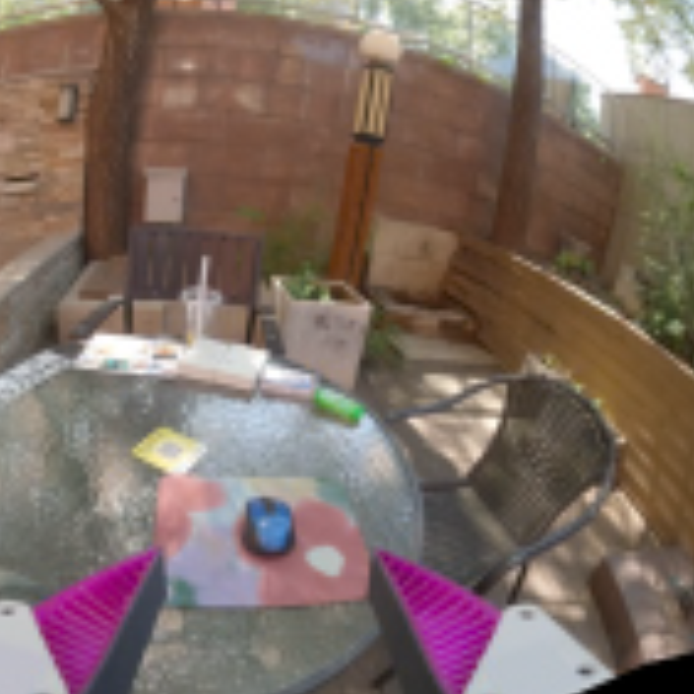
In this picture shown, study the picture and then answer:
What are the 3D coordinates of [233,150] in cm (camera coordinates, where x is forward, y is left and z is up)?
(322.4, 85.8, 165.9)

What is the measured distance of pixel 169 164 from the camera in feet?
10.157

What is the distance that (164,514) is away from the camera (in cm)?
46.2

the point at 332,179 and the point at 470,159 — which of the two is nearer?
the point at 332,179

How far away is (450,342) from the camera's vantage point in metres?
3.542

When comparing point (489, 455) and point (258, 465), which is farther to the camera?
point (489, 455)

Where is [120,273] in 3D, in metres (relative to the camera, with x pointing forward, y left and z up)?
(2.607, 1.501, 0.541)

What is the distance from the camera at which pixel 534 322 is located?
299.4 centimetres

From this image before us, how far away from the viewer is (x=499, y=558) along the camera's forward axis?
0.986 meters

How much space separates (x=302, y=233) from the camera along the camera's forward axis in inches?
145.03

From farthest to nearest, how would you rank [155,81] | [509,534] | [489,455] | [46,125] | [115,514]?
1. [155,81]
2. [46,125]
3. [489,455]
4. [509,534]
5. [115,514]

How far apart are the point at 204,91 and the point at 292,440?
3339mm

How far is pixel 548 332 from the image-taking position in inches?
111.98

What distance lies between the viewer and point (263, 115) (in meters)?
3.167

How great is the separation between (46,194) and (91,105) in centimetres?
80.8

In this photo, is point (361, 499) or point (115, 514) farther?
point (361, 499)

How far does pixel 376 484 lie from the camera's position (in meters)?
0.616

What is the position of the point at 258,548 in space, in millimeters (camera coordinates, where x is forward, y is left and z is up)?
(437, 94, -225)

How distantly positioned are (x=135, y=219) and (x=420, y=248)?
249.8 cm

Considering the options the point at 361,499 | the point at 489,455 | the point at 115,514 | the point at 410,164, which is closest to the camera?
the point at 115,514

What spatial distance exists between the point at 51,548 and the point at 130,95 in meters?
3.357

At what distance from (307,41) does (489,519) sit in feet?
11.996

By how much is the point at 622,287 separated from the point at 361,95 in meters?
2.892
